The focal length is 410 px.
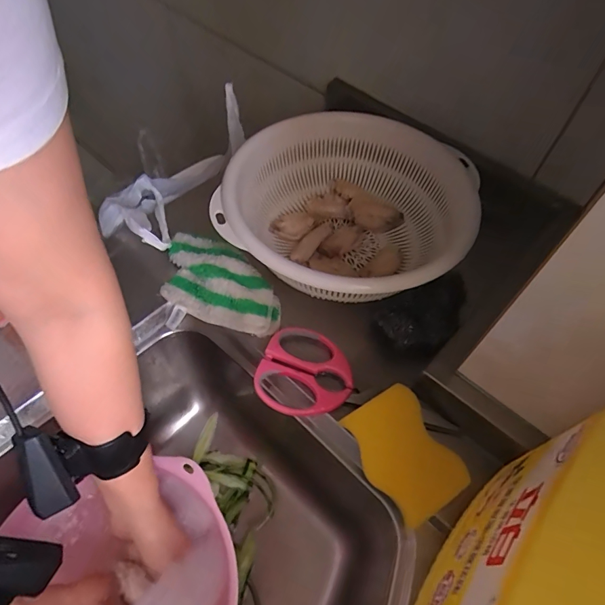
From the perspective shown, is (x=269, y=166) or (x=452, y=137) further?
(x=452, y=137)

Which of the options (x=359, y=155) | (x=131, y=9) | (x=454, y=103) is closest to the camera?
(x=454, y=103)

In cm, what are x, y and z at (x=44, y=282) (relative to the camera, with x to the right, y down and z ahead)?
(-16.9, -1.3, 26.9)

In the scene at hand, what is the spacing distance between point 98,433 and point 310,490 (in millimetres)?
291

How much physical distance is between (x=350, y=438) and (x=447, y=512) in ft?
0.341

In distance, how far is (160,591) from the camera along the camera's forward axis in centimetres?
42.9

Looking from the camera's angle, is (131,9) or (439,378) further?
(131,9)

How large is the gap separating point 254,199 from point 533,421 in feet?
1.256

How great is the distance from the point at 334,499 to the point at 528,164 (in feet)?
1.694

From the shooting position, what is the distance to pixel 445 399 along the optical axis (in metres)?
0.411

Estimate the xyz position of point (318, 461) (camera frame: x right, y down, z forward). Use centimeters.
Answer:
(2.0, 20.2, 52.3)

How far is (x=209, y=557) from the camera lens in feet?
1.448

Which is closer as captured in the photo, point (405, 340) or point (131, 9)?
point (405, 340)

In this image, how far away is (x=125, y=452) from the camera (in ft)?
1.153

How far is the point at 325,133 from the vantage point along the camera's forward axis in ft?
1.772

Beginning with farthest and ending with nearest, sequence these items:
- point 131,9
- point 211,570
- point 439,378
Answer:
1. point 131,9
2. point 211,570
3. point 439,378

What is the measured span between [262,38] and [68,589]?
30.76 inches

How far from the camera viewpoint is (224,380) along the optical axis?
1.962ft

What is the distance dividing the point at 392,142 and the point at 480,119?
109 mm

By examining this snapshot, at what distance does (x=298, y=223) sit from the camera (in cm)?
51.7

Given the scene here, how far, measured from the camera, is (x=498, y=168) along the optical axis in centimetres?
54.8

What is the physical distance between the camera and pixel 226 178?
0.444 meters

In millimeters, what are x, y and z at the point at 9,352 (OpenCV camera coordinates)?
(-300, 51, 422)
